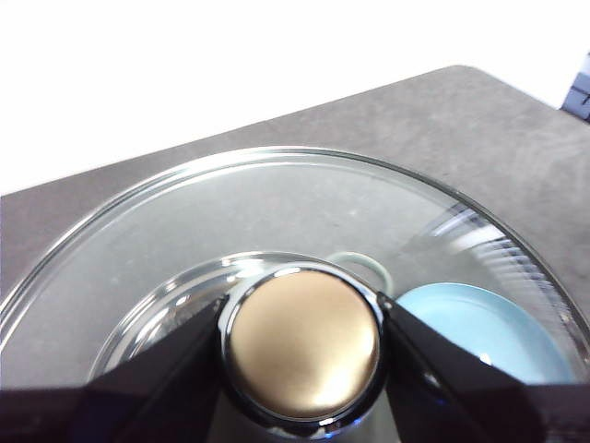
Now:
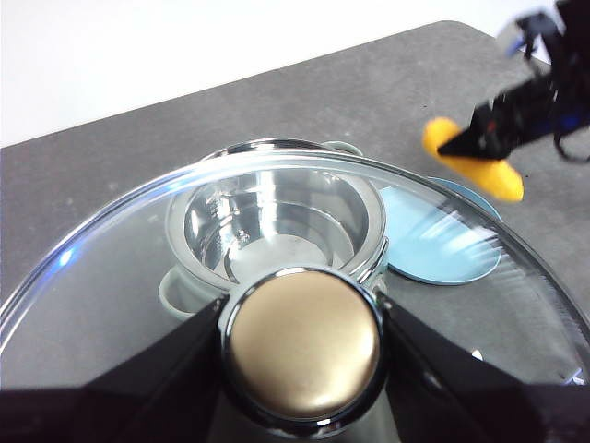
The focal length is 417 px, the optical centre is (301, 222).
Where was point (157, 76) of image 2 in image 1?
[115, 132]
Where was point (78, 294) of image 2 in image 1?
out of view
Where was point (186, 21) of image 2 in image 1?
[153, 68]
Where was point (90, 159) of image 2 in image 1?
[17, 245]
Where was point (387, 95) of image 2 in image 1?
[399, 158]
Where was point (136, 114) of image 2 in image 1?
[87, 179]
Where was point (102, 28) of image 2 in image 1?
[39, 77]
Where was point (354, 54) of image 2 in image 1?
[357, 104]
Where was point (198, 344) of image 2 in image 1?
on the gripper
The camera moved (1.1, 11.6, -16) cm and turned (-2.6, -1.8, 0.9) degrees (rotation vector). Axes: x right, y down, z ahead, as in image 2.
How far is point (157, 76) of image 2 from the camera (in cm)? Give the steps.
In image 1: (115, 132)
Lens distortion: small
Without the rotation = (115, 132) rotated by (2.6, 1.8, -0.9) degrees = (127, 116)
Parallax in y = 116 - 76 = 40 px
Pixels from centre = 116 - 222 = -106 px
Depth = (focal length · move down - pixels from centre · move ahead) / parallax = (417 · 11.6 - (-106) · (-16)) / 40 = (4837.2 - 1696) / 40 = 3141.2 / 40 = 78.5 cm
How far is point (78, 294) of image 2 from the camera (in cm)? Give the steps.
In image 1: out of view, so can't triangulate
Depth by eye ≈ 52.4 cm
